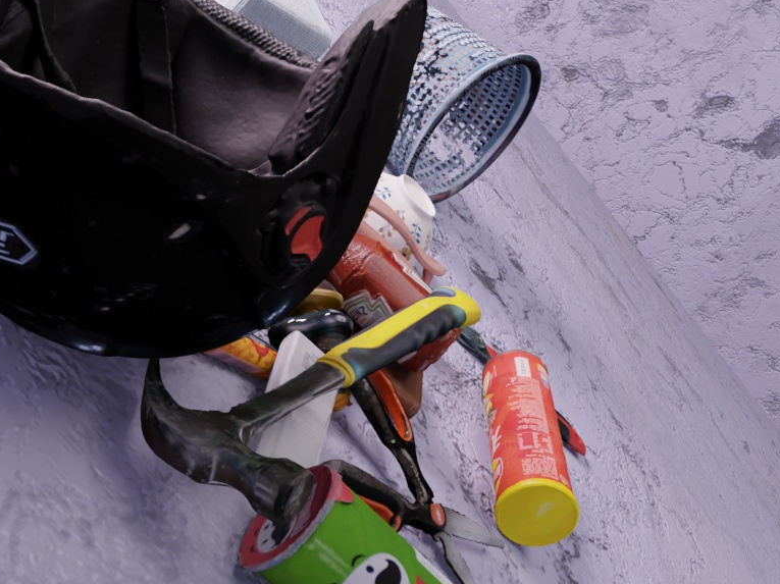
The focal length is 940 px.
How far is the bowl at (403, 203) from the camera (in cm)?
100.0
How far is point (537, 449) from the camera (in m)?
0.844
